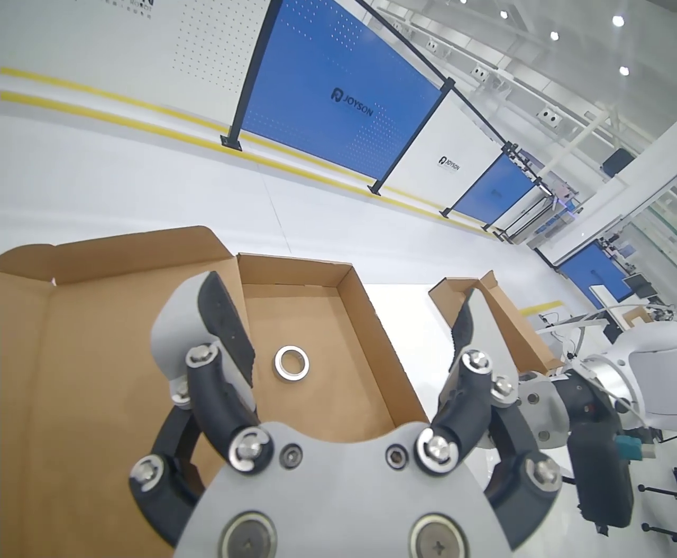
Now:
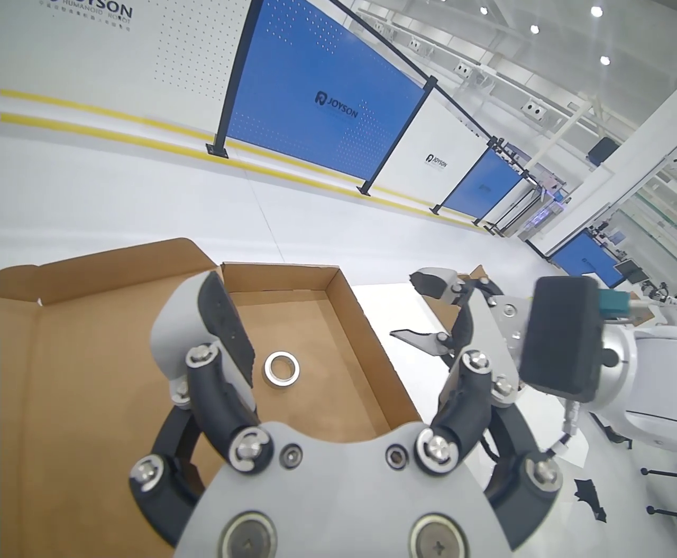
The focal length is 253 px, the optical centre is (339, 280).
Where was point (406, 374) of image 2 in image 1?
[414, 375]
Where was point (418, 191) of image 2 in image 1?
[428, 193]
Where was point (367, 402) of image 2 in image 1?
[375, 401]
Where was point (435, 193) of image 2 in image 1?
[445, 195]
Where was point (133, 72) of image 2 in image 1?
[151, 60]
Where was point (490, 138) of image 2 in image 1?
[504, 143]
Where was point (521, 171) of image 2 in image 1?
[534, 178]
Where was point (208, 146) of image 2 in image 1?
[222, 137]
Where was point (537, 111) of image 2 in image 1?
[553, 118]
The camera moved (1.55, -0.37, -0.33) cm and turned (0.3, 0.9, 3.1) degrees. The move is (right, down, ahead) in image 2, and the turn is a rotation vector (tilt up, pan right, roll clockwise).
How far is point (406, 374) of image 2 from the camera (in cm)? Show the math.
Same point in image 1: (414, 375)
Lens distortion: small
With the camera's turn undone = (414, 375) rotated by (-0.3, -0.9, -3.1) degrees = (415, 372)
Shift in x = 415 - 406 = 9 px, too small to triangulate
Depth by eye ≈ 48.9 cm
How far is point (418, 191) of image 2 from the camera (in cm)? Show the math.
Same point in image 1: (428, 193)
Lens distortion: small
With the camera's turn undone = (428, 193) rotated by (-0.3, -0.9, -3.1) degrees = (419, 190)
Shift in x = 419 - 418 = 1 px, too small to triangulate
Depth by eye ≈ 307.6 cm
